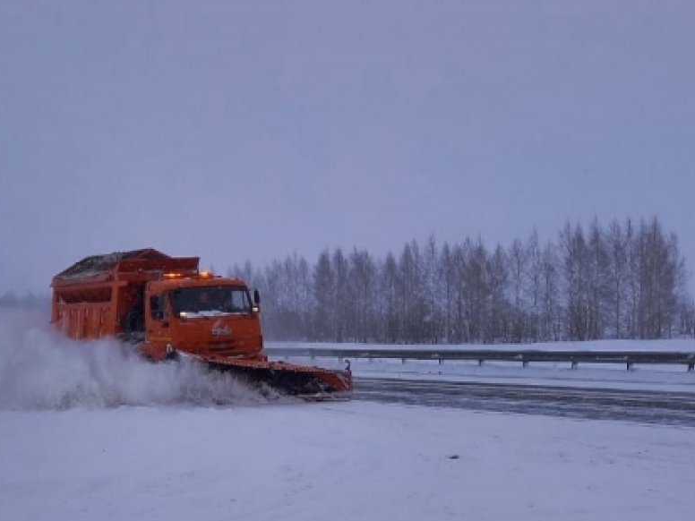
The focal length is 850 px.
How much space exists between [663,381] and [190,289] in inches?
620

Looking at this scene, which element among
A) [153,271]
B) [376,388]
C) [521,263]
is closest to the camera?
[153,271]

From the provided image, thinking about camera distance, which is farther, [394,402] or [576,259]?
[576,259]

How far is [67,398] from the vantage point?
17.3m

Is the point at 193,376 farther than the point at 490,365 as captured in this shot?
No

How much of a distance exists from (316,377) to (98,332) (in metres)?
6.03

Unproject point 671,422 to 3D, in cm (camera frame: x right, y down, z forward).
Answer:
(583, 293, 1520)

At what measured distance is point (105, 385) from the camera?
17.6m

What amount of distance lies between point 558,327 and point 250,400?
58009 millimetres

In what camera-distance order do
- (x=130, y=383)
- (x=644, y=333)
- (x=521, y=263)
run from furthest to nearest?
1. (x=521, y=263)
2. (x=644, y=333)
3. (x=130, y=383)

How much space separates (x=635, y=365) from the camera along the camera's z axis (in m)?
32.5

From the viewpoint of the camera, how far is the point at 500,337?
244 feet

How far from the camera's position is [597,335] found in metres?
68.7

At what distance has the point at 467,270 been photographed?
3098 inches

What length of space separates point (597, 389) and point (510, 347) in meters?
27.4

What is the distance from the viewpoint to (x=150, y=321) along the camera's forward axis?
19692 millimetres

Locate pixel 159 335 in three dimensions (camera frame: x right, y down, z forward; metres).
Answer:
(-4.29, 1.71, 19.34)

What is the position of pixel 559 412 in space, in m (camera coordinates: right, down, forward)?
(4.39, 3.14, 17.47)

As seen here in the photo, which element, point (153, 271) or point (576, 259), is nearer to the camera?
point (153, 271)

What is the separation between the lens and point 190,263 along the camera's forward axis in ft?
73.1

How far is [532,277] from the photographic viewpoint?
2992 inches

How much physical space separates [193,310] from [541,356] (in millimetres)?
17636

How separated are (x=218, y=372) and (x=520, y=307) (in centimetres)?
5960
